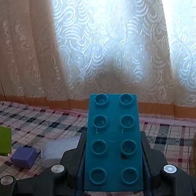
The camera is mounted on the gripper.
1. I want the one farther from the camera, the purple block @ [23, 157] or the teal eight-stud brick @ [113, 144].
purple block
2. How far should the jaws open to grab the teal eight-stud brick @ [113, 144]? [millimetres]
31
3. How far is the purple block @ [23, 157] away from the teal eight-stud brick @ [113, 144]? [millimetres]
235
